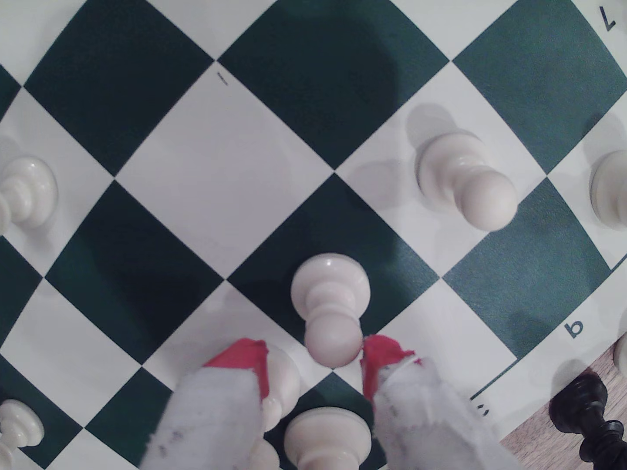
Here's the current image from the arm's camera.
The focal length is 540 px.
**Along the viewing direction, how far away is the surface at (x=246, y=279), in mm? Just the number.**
125

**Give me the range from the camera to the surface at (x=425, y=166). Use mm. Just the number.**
114

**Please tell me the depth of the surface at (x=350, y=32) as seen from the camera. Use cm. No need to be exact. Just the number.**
11

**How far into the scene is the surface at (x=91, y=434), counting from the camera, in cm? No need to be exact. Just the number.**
14

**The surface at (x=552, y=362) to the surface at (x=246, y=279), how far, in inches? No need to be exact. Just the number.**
3

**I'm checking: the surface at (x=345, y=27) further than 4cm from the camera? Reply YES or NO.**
YES

